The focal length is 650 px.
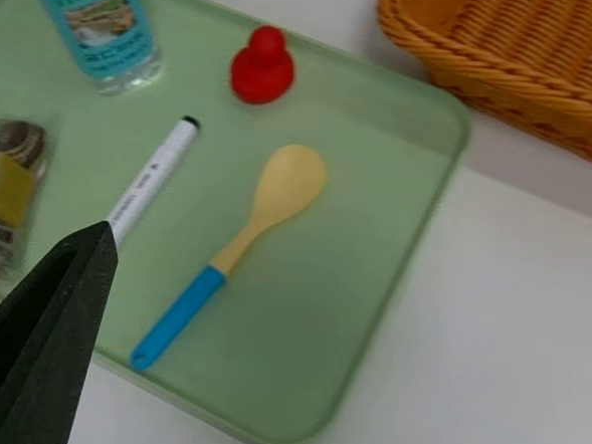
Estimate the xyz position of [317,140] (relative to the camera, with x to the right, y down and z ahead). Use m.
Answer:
(0.015, -0.056, 0.455)

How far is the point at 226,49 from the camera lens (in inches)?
19.42

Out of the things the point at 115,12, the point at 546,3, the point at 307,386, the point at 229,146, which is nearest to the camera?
the point at 307,386

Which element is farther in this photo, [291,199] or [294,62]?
[294,62]

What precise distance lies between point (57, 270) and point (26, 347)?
19mm

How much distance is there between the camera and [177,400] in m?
0.37

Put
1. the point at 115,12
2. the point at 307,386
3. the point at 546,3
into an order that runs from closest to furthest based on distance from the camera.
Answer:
the point at 307,386, the point at 115,12, the point at 546,3

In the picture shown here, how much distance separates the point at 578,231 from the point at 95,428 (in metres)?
0.33

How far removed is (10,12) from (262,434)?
15.00 inches

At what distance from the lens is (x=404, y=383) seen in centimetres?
38.1

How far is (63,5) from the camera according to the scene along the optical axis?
0.40 meters

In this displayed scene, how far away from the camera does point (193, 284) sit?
0.40 metres

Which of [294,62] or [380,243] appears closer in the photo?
[380,243]

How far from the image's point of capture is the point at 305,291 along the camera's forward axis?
40.8 cm

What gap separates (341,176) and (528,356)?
0.545 ft

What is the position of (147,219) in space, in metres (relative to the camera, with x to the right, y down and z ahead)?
(-0.098, -0.001, 0.436)

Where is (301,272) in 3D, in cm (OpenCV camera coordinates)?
(0.3, 3.3, 41.4)

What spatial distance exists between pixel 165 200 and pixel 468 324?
0.21 metres

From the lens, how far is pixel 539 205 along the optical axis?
0.43m

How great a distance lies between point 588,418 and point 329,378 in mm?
152

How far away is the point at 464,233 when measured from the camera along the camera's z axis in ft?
1.38

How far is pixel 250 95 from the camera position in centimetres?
46.2
